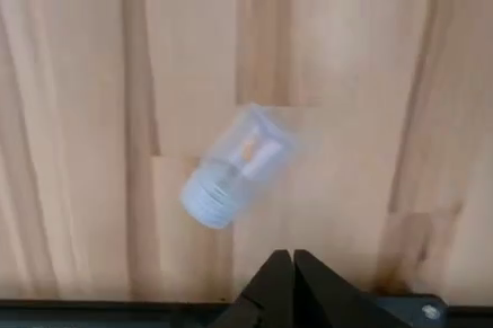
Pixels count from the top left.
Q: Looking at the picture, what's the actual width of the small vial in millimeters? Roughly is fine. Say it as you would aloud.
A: thirty-six millimetres
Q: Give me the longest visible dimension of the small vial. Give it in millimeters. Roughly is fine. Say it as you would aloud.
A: seventy-two millimetres
